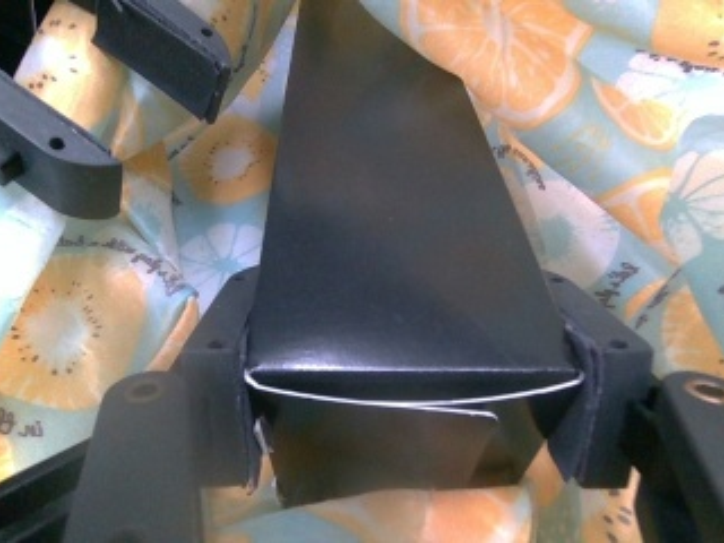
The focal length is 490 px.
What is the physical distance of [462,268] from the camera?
0.265ft

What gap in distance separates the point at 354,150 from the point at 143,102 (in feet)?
0.27

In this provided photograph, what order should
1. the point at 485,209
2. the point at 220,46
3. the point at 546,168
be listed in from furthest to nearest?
the point at 546,168 → the point at 220,46 → the point at 485,209

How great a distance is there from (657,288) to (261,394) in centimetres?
14.8

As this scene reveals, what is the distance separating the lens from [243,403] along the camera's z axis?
67mm

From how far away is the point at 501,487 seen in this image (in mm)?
85

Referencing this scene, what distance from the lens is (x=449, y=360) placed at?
0.223ft

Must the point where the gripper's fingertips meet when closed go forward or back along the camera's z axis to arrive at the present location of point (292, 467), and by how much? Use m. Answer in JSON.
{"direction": "back", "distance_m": 0.034}

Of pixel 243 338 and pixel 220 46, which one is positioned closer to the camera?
pixel 243 338

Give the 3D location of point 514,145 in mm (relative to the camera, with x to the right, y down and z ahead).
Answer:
(61, -50, 198)

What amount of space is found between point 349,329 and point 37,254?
0.309ft

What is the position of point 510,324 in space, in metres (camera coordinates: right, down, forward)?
(0.022, 0.008, 0.073)

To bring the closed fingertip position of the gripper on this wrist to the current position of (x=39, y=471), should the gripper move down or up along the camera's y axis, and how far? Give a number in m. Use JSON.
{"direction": "down", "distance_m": 0.020}

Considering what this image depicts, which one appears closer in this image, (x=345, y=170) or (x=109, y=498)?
(x=109, y=498)

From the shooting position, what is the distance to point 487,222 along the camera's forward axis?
89 mm

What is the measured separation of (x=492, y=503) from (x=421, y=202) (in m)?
0.05

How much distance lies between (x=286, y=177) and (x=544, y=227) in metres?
0.12

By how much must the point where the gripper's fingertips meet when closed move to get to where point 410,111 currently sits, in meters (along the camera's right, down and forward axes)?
(0.005, -0.044, 0.003)

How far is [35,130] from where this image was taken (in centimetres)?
9.4

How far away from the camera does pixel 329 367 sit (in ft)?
0.21

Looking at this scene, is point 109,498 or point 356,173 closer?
point 109,498

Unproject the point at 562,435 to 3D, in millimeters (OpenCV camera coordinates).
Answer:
(31, 25, 76)

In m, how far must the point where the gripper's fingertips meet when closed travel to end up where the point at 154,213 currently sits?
0.10

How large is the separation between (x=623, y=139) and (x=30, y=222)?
17.1 centimetres

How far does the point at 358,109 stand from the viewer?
11.5cm

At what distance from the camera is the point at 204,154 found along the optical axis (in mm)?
217

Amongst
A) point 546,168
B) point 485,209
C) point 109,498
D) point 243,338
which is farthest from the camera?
point 546,168
